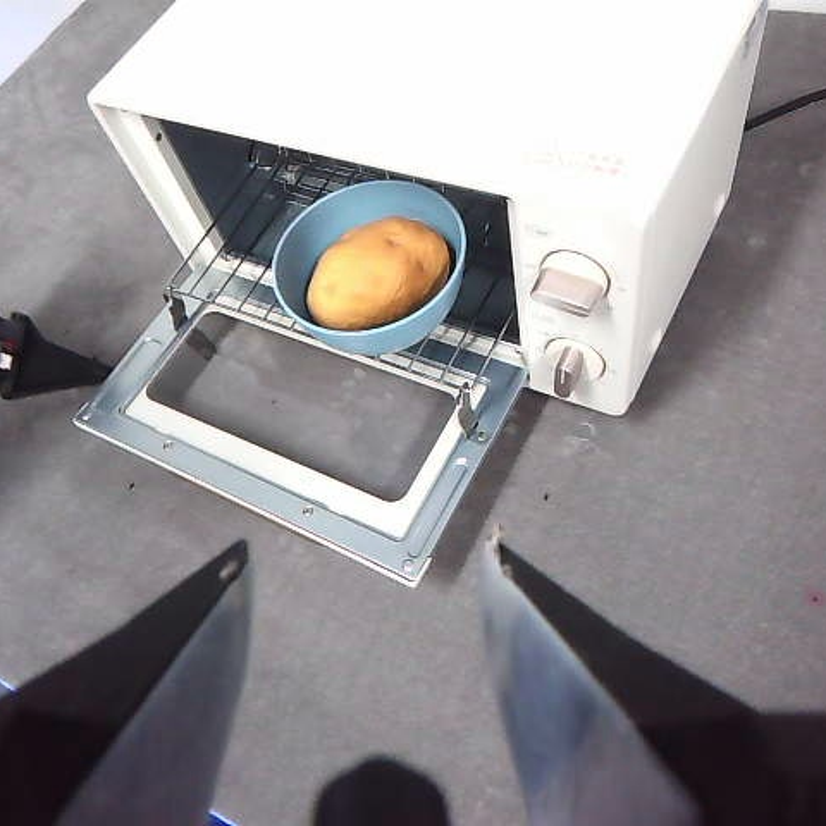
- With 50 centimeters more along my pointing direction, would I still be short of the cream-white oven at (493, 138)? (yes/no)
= no
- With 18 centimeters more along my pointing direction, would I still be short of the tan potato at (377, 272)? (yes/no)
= yes
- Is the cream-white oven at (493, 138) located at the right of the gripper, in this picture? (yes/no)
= yes
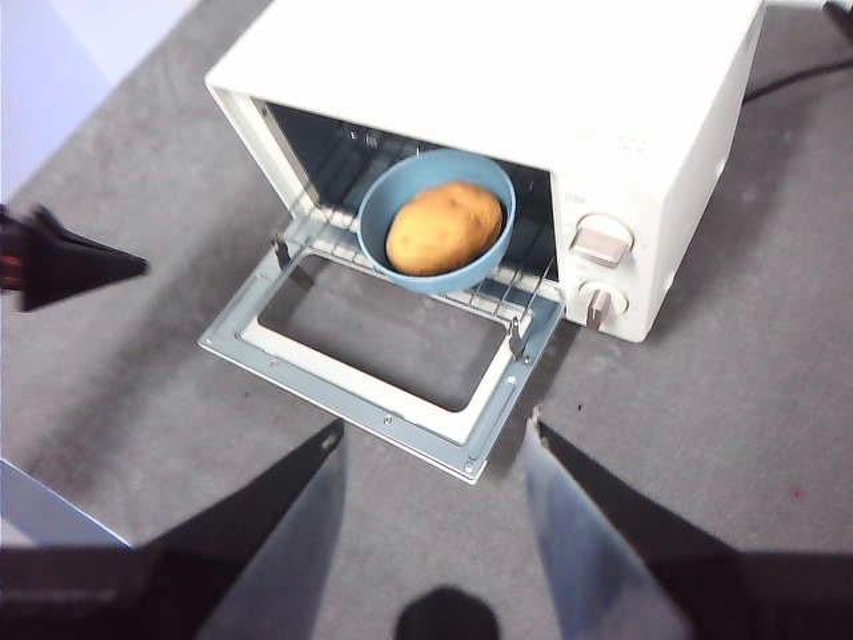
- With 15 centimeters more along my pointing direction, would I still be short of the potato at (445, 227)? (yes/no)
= yes
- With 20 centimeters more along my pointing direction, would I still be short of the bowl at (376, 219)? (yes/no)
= yes
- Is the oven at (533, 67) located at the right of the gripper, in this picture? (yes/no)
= yes
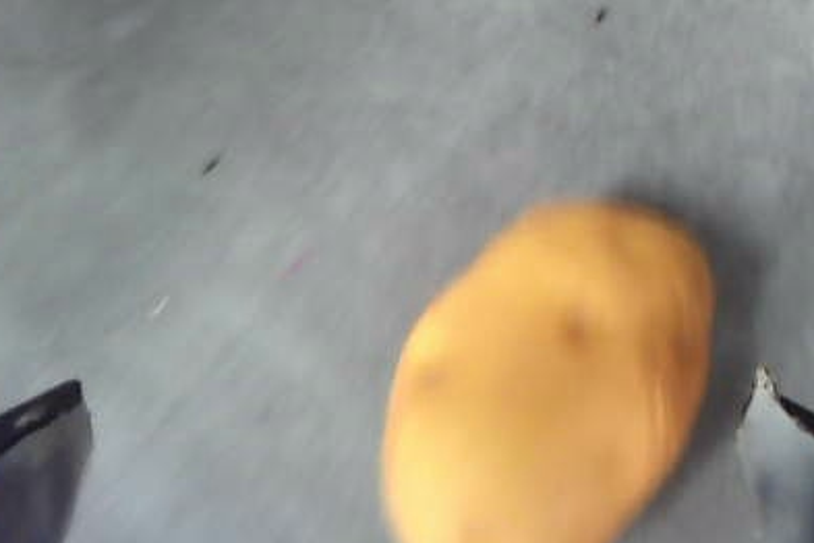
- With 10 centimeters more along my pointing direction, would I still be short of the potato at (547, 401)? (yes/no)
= no
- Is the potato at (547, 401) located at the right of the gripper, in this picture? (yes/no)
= yes
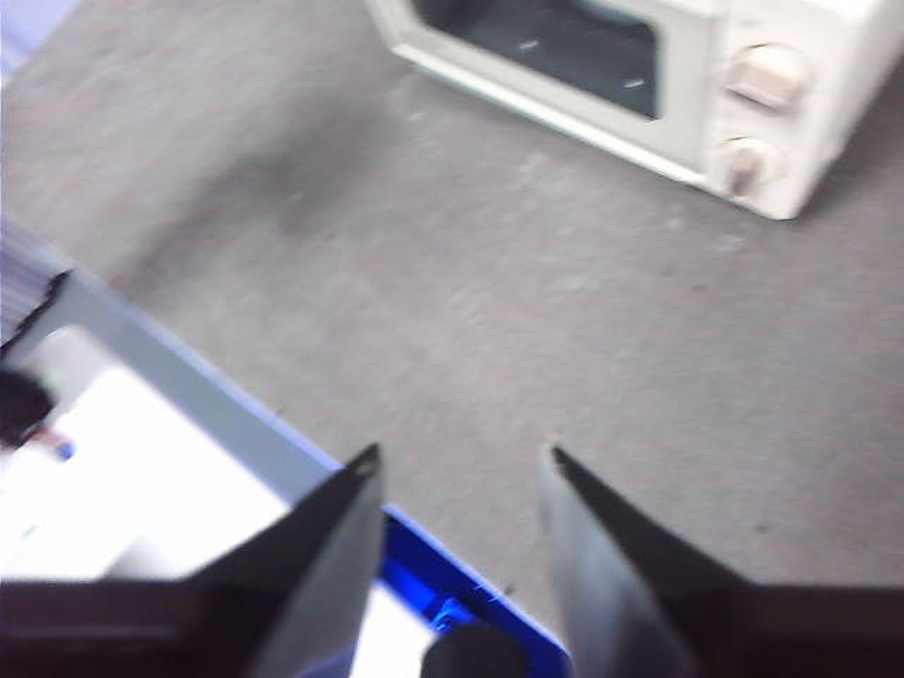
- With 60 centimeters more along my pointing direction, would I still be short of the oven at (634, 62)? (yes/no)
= no
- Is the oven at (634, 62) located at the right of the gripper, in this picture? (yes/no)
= yes
